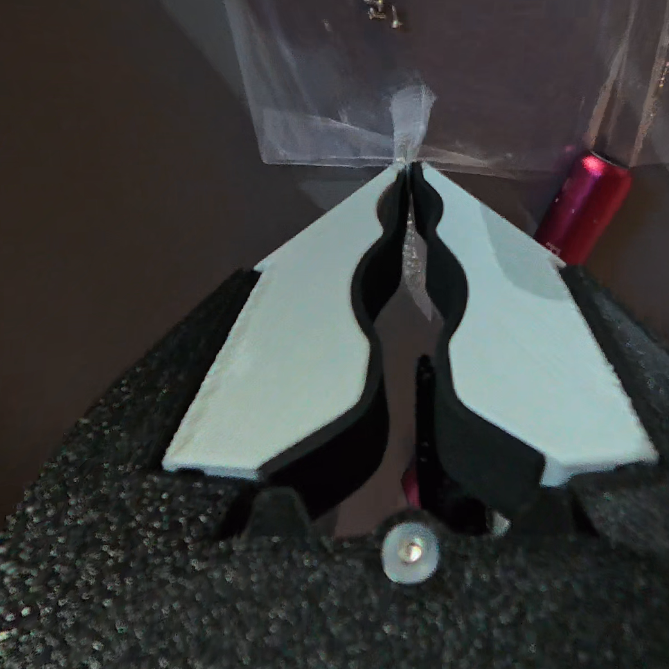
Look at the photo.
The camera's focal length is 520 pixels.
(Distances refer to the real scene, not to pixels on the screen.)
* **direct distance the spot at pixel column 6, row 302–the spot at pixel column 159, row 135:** 88 millimeters
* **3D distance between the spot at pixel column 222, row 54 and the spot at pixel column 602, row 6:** 115 millimeters
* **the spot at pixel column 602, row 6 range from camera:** 126 millimeters
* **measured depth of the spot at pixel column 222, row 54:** 146 millimeters
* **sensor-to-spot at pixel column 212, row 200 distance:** 176 millimeters
